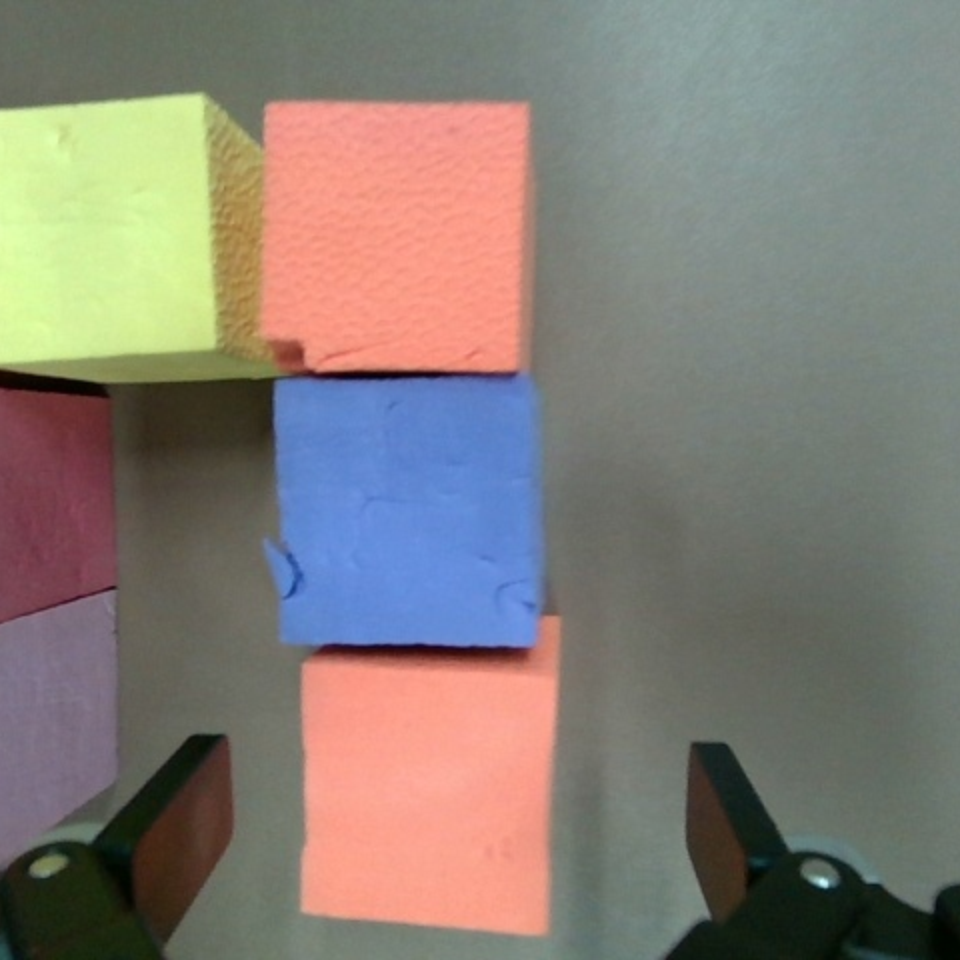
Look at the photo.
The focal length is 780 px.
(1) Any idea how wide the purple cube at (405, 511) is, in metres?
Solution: 0.059 metres
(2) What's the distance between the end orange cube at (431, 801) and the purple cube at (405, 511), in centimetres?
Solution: 6.6 centimetres
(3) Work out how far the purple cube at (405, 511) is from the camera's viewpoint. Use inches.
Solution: 6.9 inches
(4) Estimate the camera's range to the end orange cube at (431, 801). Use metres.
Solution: 0.176 metres
